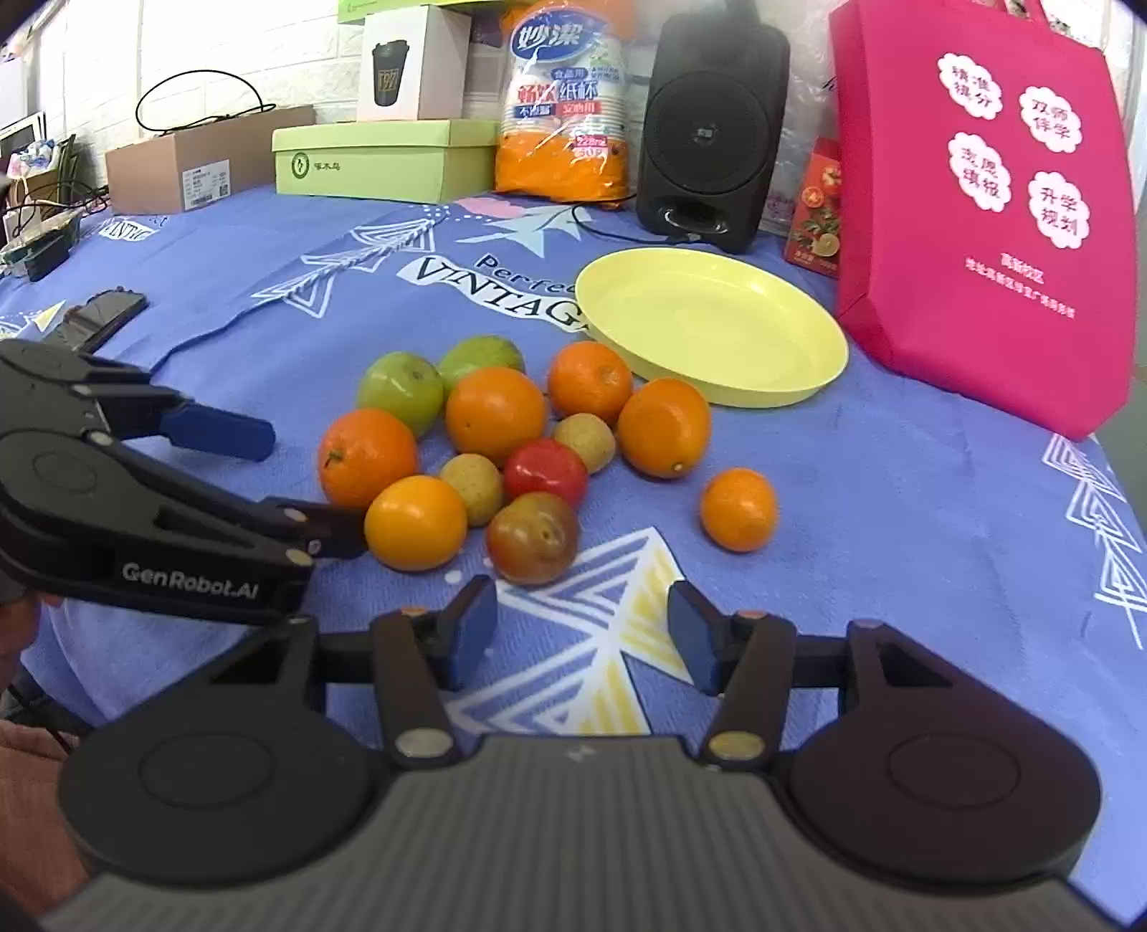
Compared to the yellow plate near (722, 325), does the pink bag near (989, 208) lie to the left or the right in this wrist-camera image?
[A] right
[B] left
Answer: A
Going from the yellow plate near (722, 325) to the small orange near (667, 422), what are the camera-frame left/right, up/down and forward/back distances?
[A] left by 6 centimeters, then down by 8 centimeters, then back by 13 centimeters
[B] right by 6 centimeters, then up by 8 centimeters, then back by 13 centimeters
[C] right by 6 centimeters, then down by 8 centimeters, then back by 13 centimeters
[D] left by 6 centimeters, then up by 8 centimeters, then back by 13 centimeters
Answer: A
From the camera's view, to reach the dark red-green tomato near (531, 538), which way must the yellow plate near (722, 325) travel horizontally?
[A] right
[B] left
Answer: B
